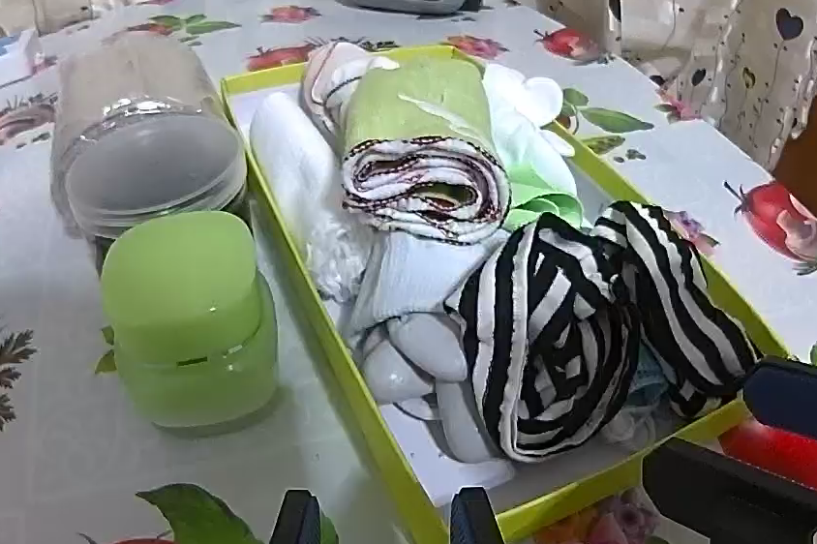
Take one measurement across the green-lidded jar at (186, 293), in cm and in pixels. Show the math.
Physical span ≈ 6.8 cm
Endpoints: (170, 216), (214, 426)
Span in the image = sqrt((214 - 170)^2 + (426 - 216)^2) = 215 px
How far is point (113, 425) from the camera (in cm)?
20.0
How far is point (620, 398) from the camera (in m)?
0.176
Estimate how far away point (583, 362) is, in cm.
17.4
